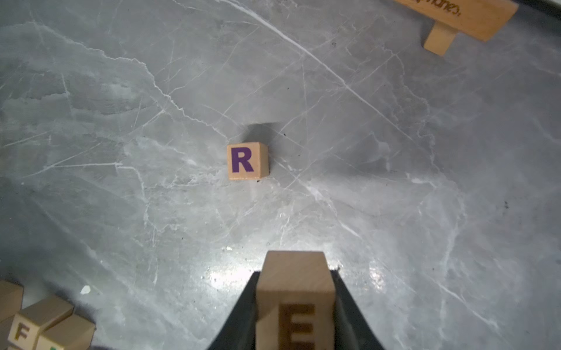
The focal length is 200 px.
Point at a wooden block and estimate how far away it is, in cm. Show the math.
Position in the image: (294, 289)
Edges: (256, 300), (334, 301)
Size in pixels = √((334 − 256)² + (301 − 300)²) = 78 px
True size ≈ 2.8 cm
Depth = focal length × true size / size in pixels = 200 × 2.8 / 78 = 7.2 cm
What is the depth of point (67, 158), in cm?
22.0
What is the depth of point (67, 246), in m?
0.223
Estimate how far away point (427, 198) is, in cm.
17.7
